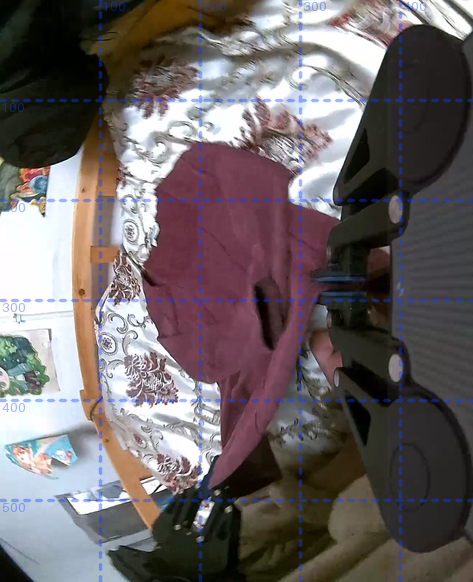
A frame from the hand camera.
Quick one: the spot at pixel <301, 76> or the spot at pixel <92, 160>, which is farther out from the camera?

the spot at pixel <92, 160>

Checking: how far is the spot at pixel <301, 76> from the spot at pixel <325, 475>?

about 20.3in

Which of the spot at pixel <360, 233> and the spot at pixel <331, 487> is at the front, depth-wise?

the spot at pixel <360, 233>

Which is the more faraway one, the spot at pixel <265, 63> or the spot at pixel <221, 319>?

the spot at pixel <221, 319>

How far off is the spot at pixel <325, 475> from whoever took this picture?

about 12.2in

